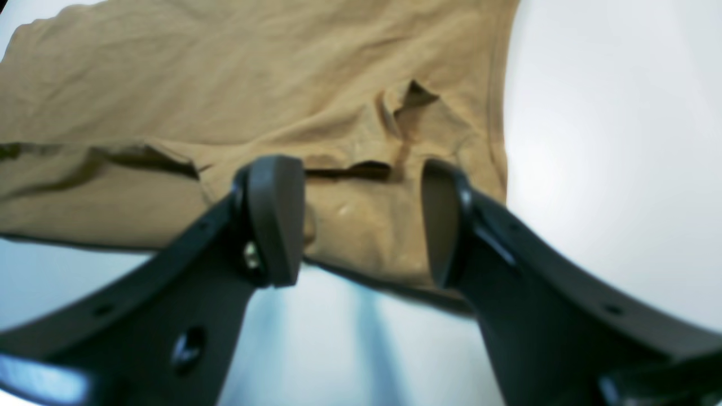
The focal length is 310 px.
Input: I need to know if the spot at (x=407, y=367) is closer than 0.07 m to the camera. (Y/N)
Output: N
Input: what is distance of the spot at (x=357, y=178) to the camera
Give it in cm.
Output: 19.3 cm
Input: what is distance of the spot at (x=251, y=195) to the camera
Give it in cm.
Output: 8.3 cm
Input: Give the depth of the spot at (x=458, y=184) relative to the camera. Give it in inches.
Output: 3.3 in
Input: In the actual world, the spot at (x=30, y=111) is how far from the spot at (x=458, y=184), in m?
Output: 0.438 m
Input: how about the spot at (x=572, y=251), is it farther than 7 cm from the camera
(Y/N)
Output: Y
